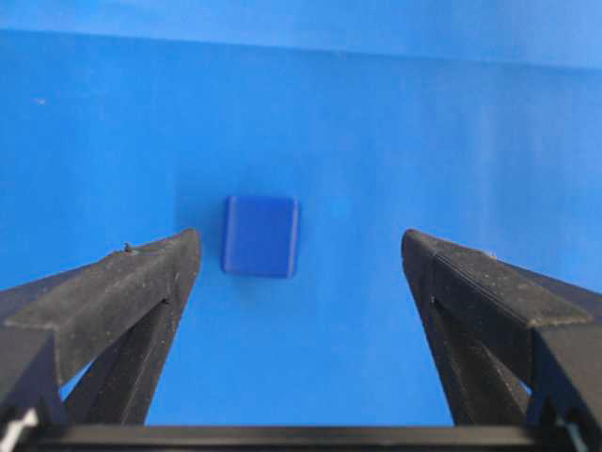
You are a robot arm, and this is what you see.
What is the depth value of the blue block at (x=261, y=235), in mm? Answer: 299 mm
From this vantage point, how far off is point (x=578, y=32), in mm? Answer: 343 mm
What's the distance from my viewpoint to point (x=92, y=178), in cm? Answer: 33.4 cm
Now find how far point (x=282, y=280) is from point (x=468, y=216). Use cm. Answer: 11.3 cm
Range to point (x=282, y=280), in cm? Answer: 34.2 cm
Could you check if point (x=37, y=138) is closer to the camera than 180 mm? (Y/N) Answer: N
